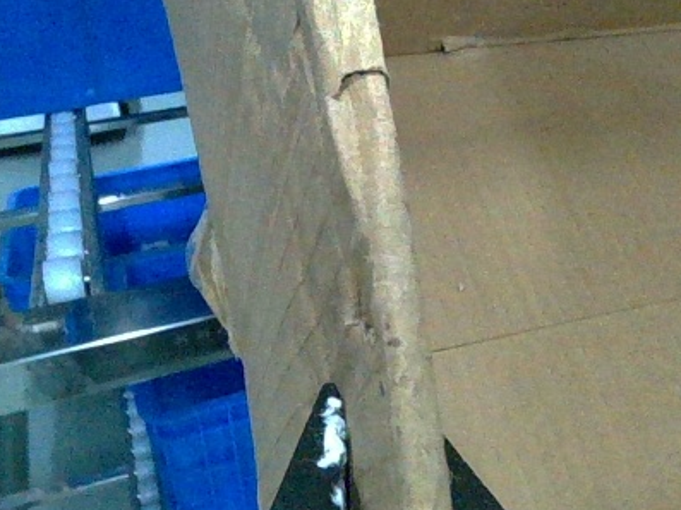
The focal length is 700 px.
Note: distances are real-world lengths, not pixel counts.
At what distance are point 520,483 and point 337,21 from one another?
214mm

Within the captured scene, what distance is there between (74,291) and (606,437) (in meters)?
0.303

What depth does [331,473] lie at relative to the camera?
7.3 centimetres

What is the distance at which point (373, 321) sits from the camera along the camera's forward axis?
2.96 inches

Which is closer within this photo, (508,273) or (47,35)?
(508,273)

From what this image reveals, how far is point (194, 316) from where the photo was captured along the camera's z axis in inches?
14.50

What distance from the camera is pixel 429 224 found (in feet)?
0.986

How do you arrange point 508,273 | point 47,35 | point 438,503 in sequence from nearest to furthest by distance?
point 438,503
point 508,273
point 47,35

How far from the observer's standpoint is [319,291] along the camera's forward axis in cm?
9.7

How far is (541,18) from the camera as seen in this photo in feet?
1.141

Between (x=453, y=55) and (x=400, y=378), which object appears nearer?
(x=400, y=378)

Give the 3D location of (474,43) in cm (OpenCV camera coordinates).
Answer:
(6.7, -10.6, 35.1)

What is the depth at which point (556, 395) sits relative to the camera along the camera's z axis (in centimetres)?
27.2

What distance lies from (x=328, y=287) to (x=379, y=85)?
0.028 m

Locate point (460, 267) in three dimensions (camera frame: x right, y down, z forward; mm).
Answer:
(50, 5, 294)

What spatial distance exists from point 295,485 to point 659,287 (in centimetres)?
27.2

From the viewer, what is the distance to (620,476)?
10.28 inches

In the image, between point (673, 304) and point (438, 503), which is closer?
point (438, 503)

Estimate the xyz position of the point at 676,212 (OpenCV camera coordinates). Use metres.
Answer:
(0.154, -0.020, 0.326)

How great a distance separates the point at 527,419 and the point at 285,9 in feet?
0.687

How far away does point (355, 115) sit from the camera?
8.0cm

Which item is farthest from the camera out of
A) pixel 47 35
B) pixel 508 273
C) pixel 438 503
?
pixel 47 35
